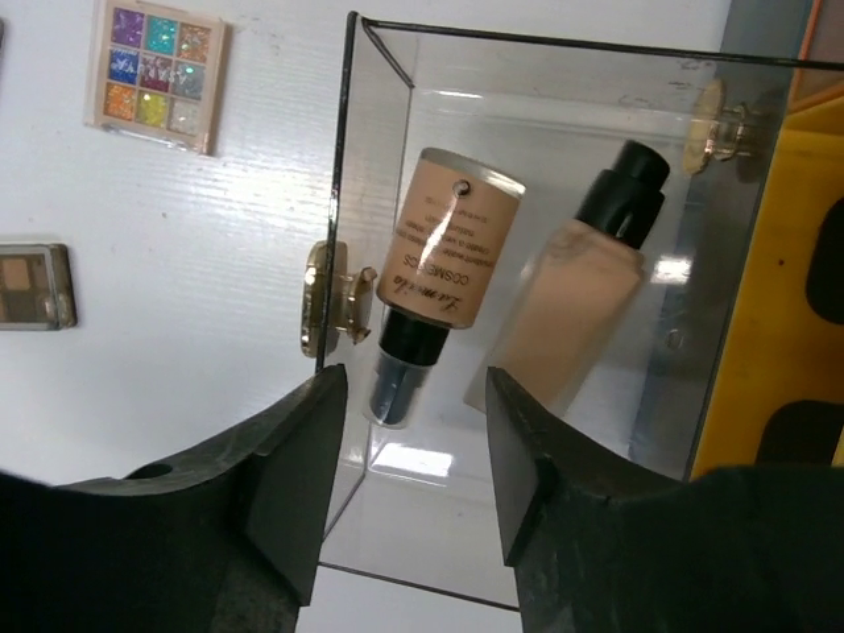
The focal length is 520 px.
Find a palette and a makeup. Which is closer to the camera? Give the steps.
Palette: at (156, 53), depth ~ 27.6 cm
Makeup: at (462, 203), depth ~ 15.9 cm
Comparison: 15.9 < 27.6
Answer: makeup
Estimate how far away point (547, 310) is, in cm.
16.4
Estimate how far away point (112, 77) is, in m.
0.281
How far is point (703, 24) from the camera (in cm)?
24.2
